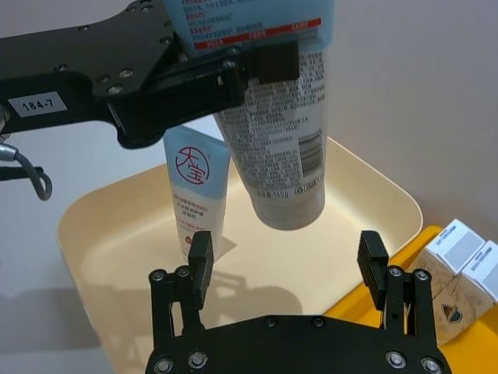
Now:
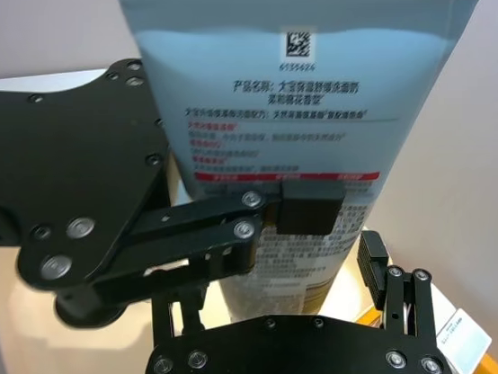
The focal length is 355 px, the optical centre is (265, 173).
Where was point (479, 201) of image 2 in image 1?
[494, 133]
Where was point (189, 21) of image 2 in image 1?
out of view
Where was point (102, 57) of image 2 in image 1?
hidden
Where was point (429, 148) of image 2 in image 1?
[440, 91]
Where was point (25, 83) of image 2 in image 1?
hidden
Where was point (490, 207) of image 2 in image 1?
out of view
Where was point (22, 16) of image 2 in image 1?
hidden
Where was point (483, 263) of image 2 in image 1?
out of view
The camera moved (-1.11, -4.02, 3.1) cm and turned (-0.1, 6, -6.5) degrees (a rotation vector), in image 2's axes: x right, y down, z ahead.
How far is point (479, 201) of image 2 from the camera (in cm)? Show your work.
Same point in image 1: (494, 133)
Lens distortion: small
Corrected for the turn = (494, 133) rotated by (0.1, -6, 6.5) degrees = (447, 157)
Parallax in y = 157 - 201 = -44 px
Pixels from centre = 157 - 173 = -16 px
Depth = (focal length · move down - pixels from centre · move ahead) / parallax = (355 · (-4.02) - (-16) · 3.1) / (-44) = (-1427.1 - (-49.6)) / (-44) = -1377.5 / (-44) = 31.3 cm
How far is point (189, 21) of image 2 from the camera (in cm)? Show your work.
Same point in image 1: out of view, so can't triangulate
Depth by eye ≈ 7.4 cm
